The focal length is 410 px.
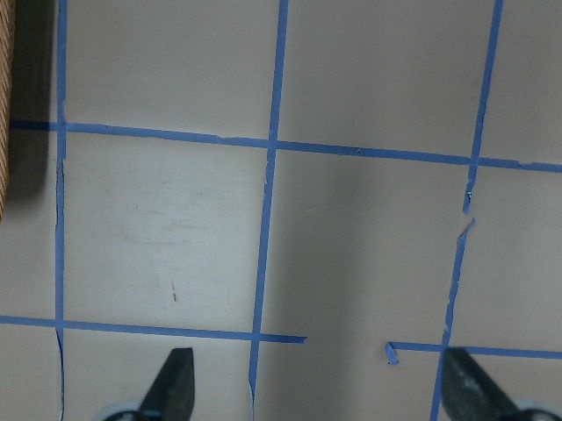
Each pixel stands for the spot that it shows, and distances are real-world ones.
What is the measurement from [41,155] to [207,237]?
0.211 m

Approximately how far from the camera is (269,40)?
1.493 feet

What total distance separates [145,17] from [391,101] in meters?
0.290

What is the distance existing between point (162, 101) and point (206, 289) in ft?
0.749

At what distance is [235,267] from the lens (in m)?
0.495

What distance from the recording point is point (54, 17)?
0.444 meters

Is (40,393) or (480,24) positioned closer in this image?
(480,24)

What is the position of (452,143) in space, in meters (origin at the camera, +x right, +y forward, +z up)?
(0.200, 0.480, 0.081)

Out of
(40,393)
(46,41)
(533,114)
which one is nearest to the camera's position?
(46,41)

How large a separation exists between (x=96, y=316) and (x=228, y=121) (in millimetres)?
287

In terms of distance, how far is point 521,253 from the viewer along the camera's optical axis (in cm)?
50.5

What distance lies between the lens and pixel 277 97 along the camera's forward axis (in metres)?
0.465

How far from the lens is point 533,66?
1.539 ft

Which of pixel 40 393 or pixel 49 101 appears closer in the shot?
pixel 49 101

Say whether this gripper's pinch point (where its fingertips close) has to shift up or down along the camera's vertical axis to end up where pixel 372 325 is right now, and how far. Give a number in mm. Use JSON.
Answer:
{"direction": "down", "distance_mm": 86}

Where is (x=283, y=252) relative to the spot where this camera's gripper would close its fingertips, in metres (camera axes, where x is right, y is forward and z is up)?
(-0.013, 0.334, 0.009)

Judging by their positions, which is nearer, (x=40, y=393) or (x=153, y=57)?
(x=153, y=57)

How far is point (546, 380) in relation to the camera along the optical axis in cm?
53.4

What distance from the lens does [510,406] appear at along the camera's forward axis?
111 millimetres

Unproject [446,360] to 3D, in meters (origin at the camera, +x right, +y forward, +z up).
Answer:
(0.056, 0.140, -0.051)

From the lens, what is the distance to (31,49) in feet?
1.470

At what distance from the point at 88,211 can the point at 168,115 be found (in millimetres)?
148

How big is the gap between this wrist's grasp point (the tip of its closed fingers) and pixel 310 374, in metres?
0.391

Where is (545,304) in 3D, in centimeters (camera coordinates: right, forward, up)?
(33.4, 51.7, -11.8)

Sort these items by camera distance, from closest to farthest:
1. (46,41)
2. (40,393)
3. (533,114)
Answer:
(46,41)
(533,114)
(40,393)

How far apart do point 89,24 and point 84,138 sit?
0.123 metres

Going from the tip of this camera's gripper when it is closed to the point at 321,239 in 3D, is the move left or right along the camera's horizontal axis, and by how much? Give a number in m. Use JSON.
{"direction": "right", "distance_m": 0.034}
